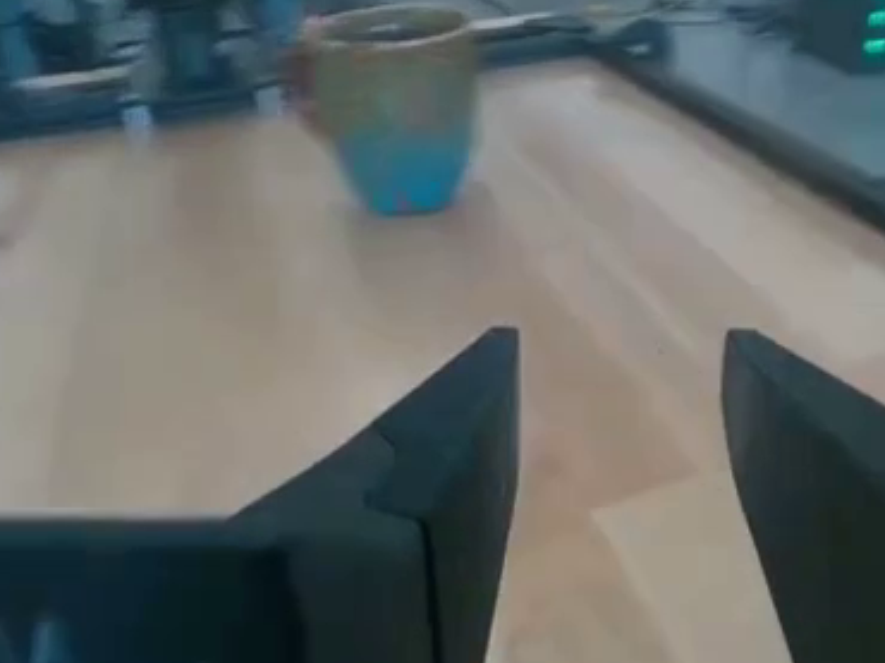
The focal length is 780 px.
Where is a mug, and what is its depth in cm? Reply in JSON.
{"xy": [398, 104], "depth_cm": 43.8}
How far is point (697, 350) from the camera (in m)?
0.36
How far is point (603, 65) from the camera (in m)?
0.74
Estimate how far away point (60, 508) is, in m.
0.29
